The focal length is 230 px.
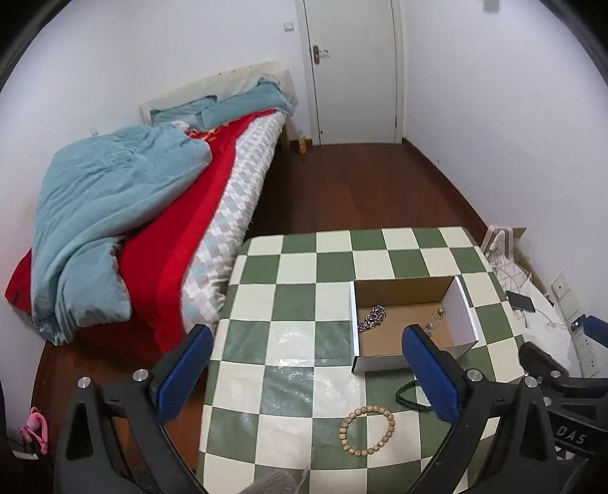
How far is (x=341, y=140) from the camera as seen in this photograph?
2089mm

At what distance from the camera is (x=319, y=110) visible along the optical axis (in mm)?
1866

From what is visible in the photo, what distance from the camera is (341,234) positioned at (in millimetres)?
510

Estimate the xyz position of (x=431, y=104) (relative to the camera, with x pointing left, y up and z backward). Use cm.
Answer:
(-94.9, 116.4, -129.5)

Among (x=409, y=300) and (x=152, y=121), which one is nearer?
(x=409, y=300)

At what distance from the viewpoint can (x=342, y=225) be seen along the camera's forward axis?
122.6 centimetres

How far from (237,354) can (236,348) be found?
1.1 cm

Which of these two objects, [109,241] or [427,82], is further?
[427,82]

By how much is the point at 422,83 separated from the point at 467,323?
1942mm

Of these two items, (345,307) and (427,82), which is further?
(427,82)

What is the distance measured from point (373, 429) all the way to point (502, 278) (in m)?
0.755

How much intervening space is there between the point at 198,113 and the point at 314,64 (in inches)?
43.36

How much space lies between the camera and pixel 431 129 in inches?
56.00

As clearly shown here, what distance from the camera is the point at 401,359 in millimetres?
263

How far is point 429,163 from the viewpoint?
5.234 ft

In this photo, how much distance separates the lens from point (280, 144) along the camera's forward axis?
2145mm

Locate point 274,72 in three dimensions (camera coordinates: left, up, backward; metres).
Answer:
(0.266, 1.599, -1.525)

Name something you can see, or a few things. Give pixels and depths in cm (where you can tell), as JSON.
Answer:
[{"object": "white door", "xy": [353, 68], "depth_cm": 153.7}, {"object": "open cardboard box", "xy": [466, 315], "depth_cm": 27.2}, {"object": "wooden bead bracelet", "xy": [368, 430]}, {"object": "chunky silver chain", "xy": [371, 317]}]
